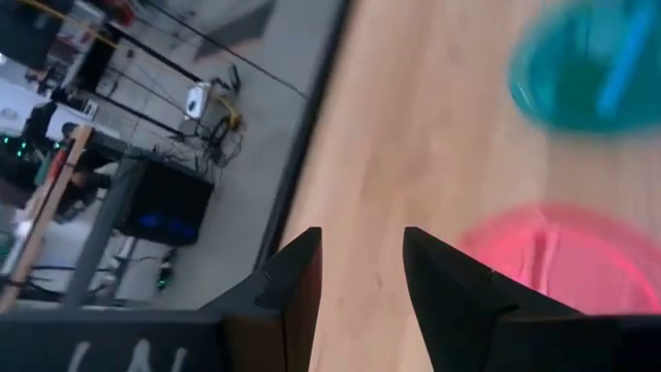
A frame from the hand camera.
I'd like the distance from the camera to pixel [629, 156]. About 23.9 cm.
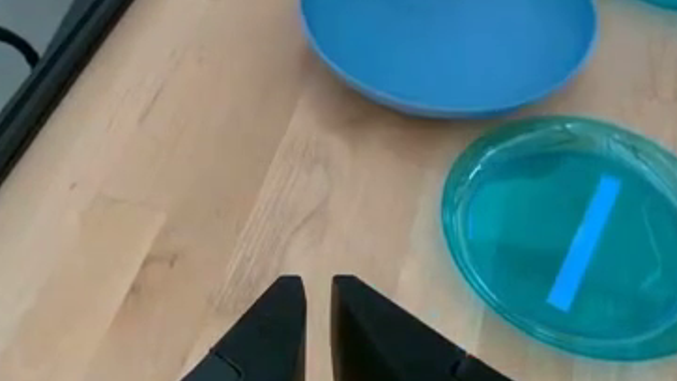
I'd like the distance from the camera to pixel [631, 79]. About 43.7 cm.
